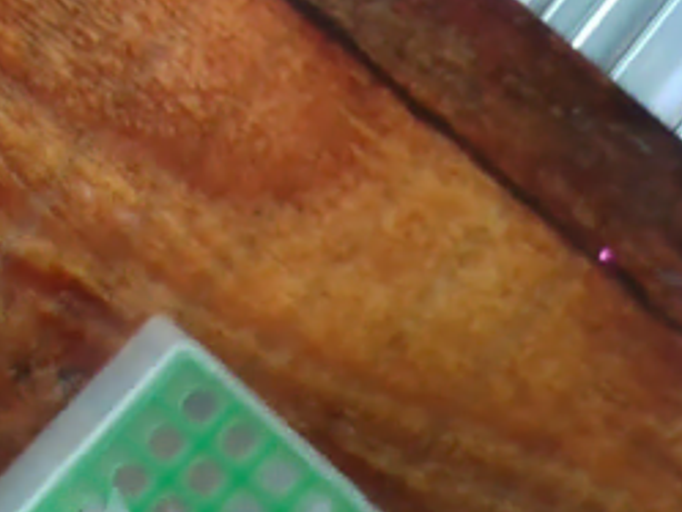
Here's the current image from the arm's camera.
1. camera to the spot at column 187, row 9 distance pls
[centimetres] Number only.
51.9
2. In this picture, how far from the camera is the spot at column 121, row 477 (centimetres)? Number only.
39.6
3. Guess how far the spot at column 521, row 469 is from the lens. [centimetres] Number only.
56.6
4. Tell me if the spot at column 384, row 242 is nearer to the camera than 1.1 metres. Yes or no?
Yes.
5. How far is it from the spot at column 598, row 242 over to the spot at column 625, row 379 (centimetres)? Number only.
6.2
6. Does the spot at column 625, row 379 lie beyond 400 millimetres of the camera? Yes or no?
Yes.
